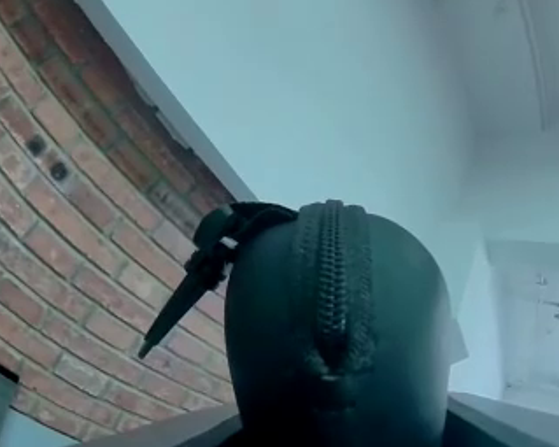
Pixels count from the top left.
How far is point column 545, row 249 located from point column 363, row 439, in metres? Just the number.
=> 1.402
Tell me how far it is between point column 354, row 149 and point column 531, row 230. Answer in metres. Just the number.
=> 0.966
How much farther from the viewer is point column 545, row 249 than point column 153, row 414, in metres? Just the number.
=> 0.270
